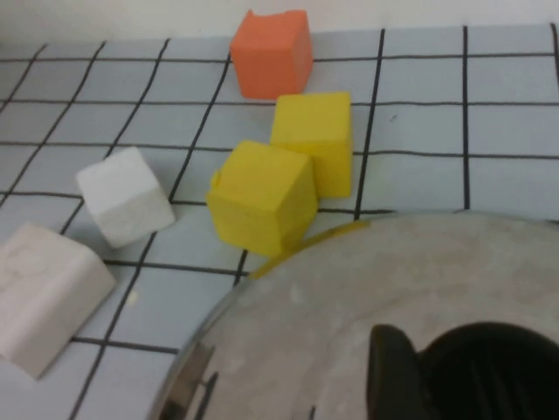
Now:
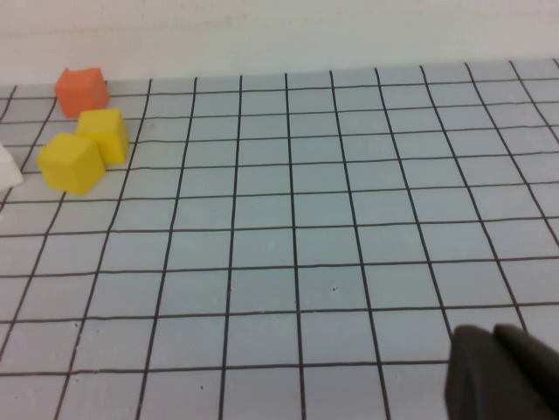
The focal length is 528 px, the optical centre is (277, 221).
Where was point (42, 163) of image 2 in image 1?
[213, 200]
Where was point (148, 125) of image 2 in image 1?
[386, 118]
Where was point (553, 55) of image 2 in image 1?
out of view
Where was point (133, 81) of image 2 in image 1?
[352, 34]
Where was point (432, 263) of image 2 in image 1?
out of view
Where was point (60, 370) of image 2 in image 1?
out of view
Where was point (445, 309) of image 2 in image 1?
out of view
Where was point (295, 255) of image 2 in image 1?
out of view
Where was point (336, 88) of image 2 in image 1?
out of view
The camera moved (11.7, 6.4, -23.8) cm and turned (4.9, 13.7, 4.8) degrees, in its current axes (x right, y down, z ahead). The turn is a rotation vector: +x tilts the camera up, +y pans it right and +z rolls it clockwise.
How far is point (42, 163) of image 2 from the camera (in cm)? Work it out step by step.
Same point in image 1: (213, 200)
Lens distortion: small
Corrected for the turn = (213, 200) rotated by (-4.9, -13.7, -4.8) degrees = (79, 257)
Shift in y = 257 − 163 = 94 px
Pixels from centre = 257 − 221 = 36 px
Depth = (focal length × move down − pixels from centre × move ahead) ÷ shift = (528 × 6.4 − 36 × (-23.8)) ÷ 94 = (3379.2 − (-856.8)) ÷ 94 = 4236 ÷ 94 = 45.1 cm
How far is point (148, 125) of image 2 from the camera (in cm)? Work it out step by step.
Same point in image 1: (386, 118)
Lens distortion: small
Corrected for the turn = (386, 118) rotated by (-4.9, -13.7, -4.8) degrees = (251, 163)
Shift in x = 251 − 148 = 103 px
Pixels from centre = 251 − 277 = -26 px
Depth = (focal length × move right − pixels from centre × move ahead) ÷ shift = (528 × 11.7 − (-26) × (-23.8)) ÷ 103 = (6177.6 − 618.8) ÷ 103 = 5558.8 ÷ 103 = 54.0 cm
